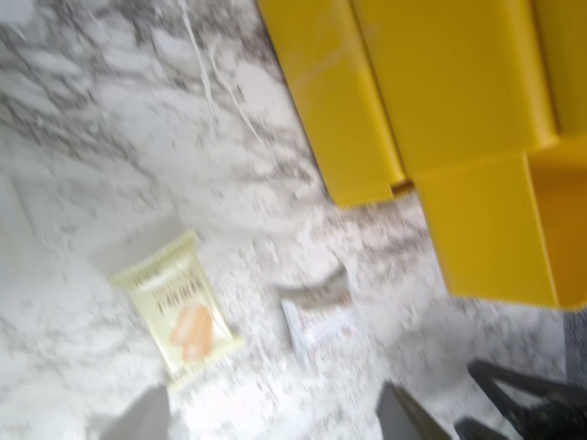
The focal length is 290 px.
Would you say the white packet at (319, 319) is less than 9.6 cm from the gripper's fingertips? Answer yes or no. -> No.
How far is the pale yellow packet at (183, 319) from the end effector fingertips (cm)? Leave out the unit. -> 9.1
